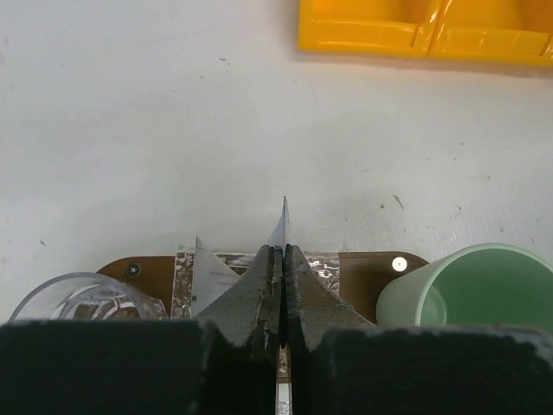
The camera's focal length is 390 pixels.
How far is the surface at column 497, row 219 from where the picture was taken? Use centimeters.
roughly 36 centimeters
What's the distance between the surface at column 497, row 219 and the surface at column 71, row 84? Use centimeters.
roughly 42 centimeters
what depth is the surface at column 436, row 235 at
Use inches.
roughly 14 inches
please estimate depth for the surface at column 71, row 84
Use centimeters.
roughly 38 centimeters
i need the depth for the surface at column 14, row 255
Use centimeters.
roughly 34 centimeters
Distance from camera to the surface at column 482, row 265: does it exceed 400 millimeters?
no
